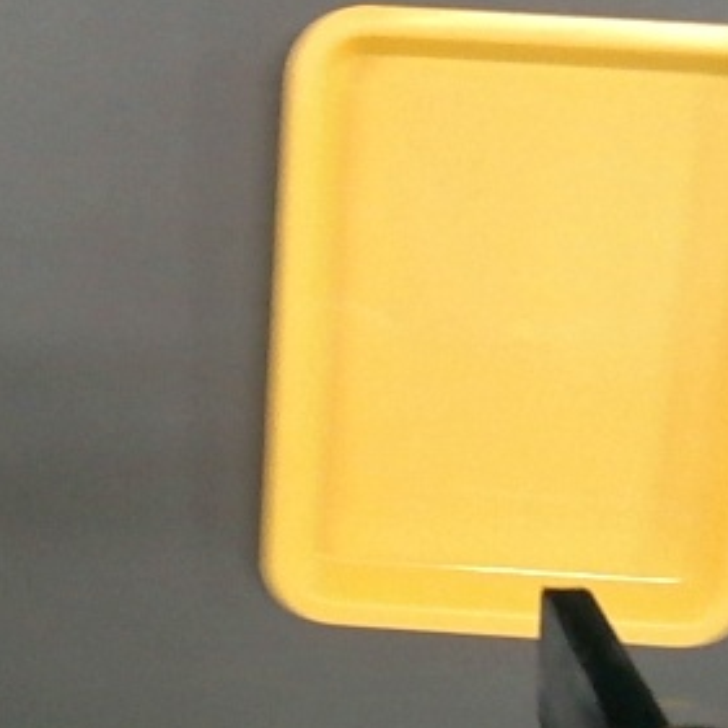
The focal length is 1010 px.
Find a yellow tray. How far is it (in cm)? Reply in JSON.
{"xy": [547, 319], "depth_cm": 54.2}
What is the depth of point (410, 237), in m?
0.537
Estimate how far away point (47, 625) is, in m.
0.596
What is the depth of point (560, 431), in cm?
55.4
